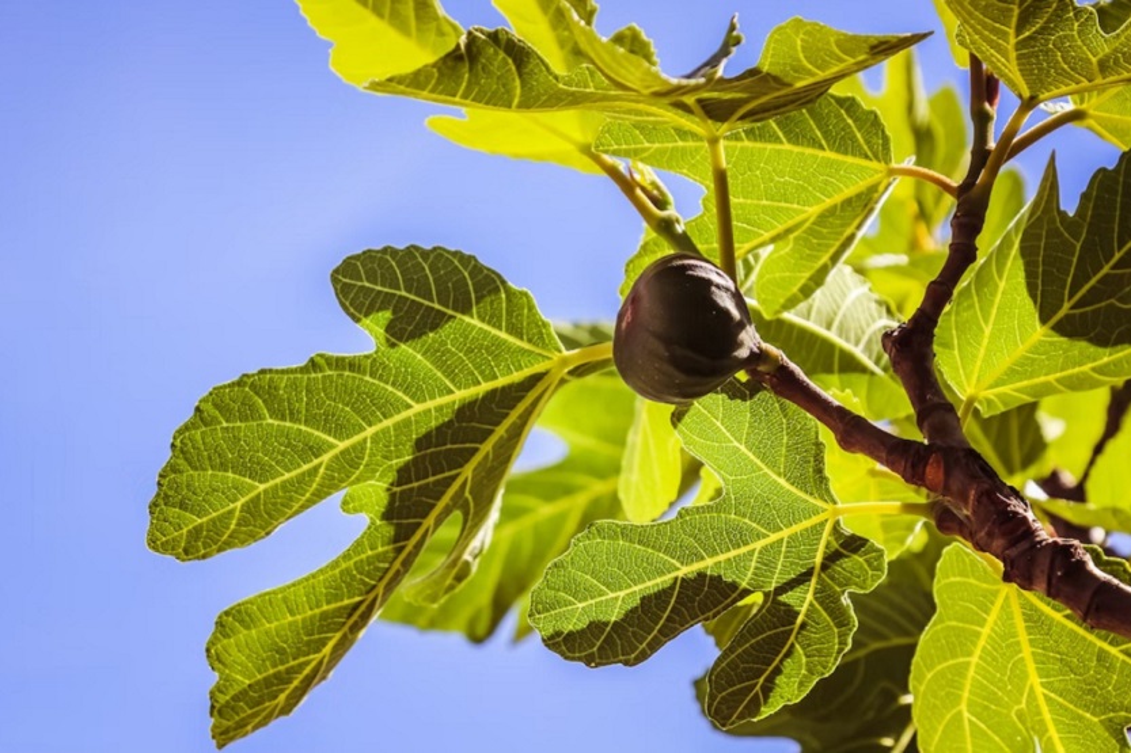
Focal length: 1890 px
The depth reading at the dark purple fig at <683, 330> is 0.507 m.
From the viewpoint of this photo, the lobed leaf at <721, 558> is 0.551 m away.
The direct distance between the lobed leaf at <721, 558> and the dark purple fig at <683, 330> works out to 0.080 m.
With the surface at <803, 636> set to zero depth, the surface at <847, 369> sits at 0.178 m.
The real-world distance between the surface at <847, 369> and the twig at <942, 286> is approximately 0.193 m.
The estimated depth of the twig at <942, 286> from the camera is 0.540 m.
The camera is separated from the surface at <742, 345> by 0.520 m.
